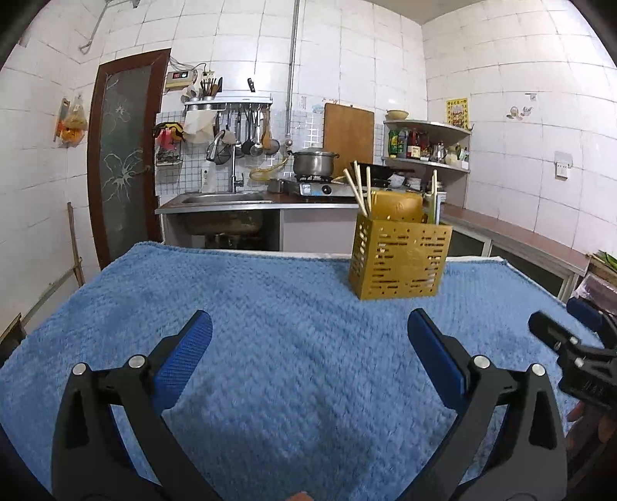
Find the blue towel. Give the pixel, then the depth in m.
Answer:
(270,328), 0.289 m

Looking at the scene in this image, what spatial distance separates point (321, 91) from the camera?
1529 millimetres

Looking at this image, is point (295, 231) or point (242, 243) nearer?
point (295, 231)

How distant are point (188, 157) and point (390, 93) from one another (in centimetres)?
172.6

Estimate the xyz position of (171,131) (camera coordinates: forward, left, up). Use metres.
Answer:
(1.240, 0.892, 0.746)

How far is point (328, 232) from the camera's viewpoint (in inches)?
52.14

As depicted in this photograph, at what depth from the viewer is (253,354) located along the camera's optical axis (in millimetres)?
242

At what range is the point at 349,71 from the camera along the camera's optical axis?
1529 millimetres

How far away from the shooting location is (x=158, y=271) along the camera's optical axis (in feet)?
1.303

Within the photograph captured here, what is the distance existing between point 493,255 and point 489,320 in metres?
0.902

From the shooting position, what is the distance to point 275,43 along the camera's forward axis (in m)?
1.287

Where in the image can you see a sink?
[224,199]

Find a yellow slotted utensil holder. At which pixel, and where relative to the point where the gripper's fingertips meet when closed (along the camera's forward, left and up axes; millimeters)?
[399,260], offset (220, -142, 12)

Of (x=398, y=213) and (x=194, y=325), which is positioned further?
(x=398, y=213)

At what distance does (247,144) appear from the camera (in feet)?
4.584

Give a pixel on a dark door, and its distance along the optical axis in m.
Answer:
[123, 154], 1.251 m

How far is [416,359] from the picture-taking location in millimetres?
237

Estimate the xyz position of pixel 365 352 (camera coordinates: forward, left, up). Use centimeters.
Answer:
(25.4, -6.7, -12.5)

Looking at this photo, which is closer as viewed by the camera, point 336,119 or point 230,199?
point 230,199

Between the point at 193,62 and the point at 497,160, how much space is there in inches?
91.12

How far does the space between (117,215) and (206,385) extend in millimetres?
1836

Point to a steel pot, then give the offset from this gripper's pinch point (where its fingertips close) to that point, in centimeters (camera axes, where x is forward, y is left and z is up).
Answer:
[314, 164], offset (118.1, -3.9, 50.2)
